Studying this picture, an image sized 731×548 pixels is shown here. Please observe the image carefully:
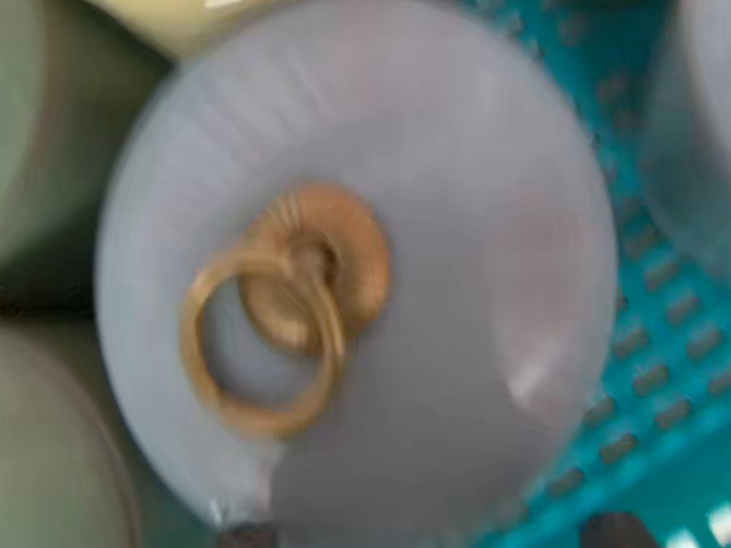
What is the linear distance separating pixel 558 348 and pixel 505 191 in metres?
0.021

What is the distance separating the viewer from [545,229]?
10.2 centimetres

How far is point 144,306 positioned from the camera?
0.112m

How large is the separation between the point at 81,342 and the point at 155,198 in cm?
3.2

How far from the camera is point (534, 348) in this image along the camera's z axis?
10.1 cm

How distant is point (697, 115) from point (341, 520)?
2.95 inches

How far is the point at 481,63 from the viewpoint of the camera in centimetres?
10.3

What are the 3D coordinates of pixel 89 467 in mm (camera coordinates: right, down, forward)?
(-40, 25, 115)

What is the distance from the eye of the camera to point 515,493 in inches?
4.07

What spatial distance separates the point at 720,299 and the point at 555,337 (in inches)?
3.87

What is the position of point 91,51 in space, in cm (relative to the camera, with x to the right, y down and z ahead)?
(-5.0, -3.8, 13.3)

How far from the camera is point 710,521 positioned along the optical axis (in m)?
0.169

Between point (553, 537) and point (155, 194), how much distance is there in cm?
12.7

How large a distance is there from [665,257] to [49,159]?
0.460ft

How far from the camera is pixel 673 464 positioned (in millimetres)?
179

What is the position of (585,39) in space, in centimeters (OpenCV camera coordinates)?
(5.9, -5.9, 18.6)

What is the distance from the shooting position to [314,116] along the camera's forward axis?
0.106 meters

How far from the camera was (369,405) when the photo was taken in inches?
4.06
